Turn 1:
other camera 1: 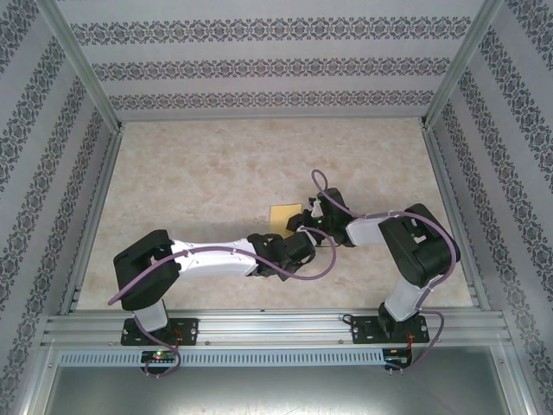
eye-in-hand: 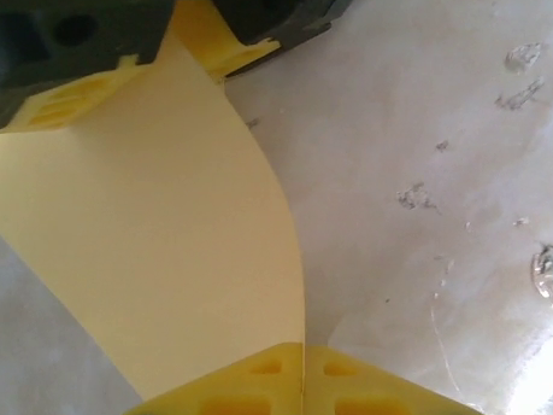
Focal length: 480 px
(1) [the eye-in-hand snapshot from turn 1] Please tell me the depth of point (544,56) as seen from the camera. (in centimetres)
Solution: 12.0 cm.
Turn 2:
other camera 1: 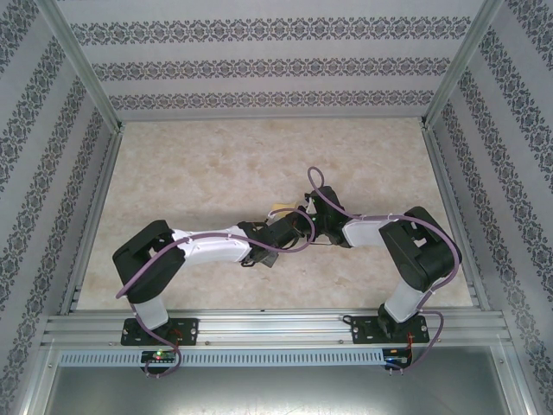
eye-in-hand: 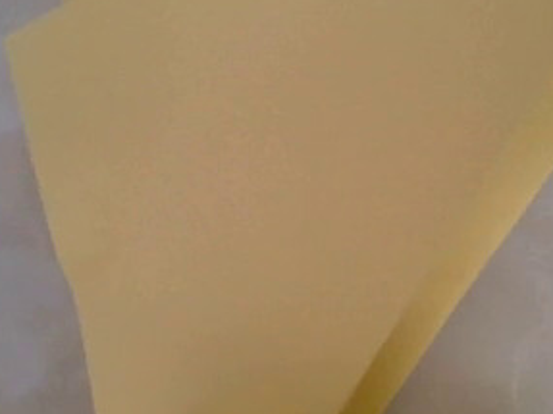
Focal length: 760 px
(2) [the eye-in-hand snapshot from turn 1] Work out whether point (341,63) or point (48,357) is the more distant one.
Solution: Point (48,357) is the farther one.
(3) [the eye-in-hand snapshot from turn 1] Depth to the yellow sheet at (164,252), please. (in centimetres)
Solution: Around 14.0 cm.
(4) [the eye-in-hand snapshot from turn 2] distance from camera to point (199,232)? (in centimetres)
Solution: Maybe 10.7 cm.
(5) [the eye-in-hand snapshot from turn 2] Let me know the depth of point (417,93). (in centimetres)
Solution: 10.0 cm, roughly.
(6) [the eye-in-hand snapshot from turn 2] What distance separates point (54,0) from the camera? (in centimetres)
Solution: The depth is 10.9 cm.
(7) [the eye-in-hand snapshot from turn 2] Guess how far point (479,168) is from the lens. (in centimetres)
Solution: That's 10.0 cm.
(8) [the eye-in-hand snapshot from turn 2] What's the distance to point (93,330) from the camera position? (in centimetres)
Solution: About 11.2 cm.
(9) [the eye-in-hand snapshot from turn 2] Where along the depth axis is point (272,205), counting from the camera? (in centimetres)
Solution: It's about 10.4 cm away.
